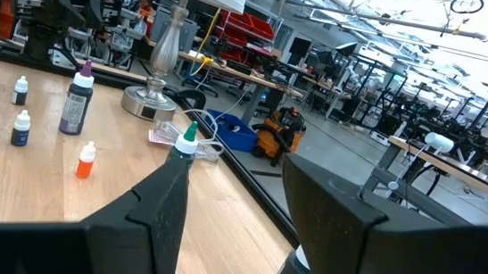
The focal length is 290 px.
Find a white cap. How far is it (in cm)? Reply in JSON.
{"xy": [23, 118], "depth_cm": 36.7}
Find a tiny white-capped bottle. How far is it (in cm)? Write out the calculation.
Pixel: (21, 86)
Edges: (18, 104), (23, 76)
Size in the image = sqrt((23 - 18)^2 + (104 - 76)^2) = 28 px
Physical size: about 4.7 cm
Distance = focal length * physical size / size in the image = 290 * 4.7 / 28 = 48.7 cm
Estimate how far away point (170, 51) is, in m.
0.621
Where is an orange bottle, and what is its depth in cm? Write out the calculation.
Pixel: (88, 150)
Edges: (82, 178), (91, 141)
Size in the image = sqrt((91 - 82)^2 + (178 - 141)^2) = 38 px
Physical size: about 5.0 cm
Distance = focal length * physical size / size in the image = 290 * 5.0 / 38 = 38.2 cm
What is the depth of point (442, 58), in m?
4.349
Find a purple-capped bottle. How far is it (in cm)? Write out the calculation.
Pixel: (78, 95)
Edges: (68, 133), (89, 60)
Size in the image = sqrt((89 - 68)^2 + (133 - 60)^2) = 76 px
Physical size: about 11.9 cm
Distance = focal length * physical size / size in the image = 290 * 11.9 / 76 = 45.4 cm
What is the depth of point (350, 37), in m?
4.792
